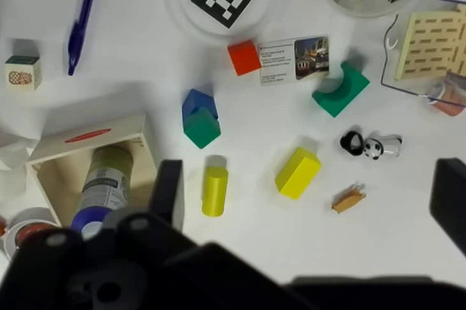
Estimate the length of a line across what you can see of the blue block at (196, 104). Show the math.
Physical size ~ 3.7 cm
Edge pixels: (182, 105), (214, 103)
Apparent size = sqrt((214 - 182)**2 + (105 - 103)**2) = 32 px
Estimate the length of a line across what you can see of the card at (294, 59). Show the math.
Physical size ~ 5.1 cm
Edge pixels: (292, 39), (296, 80)
Apparent size = sqrt((296 - 292)**2 + (80 - 39)**2) = 41 px
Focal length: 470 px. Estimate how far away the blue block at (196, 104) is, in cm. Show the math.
Distance from the camera = focal length * physical size / apparent size = 470 * 3.7 / 32 = 54.3 cm
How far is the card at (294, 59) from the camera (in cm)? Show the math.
Distance from the camera = focal length * physical size / apparent size = 470 * 5.1 / 41 = 58.5 cm
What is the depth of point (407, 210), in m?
0.668
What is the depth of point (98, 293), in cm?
11.3
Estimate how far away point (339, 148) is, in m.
0.615
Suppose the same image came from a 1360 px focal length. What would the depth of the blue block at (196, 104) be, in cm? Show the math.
Distance from the camera = focal length * physical size / apparent size = 1360 * 3.7 / 32 = 157.2 cm
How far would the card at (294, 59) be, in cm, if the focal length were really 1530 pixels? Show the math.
Distance from the camera = focal length * physical size / apparent size = 1530 * 5.1 / 41 = 190.3 cm
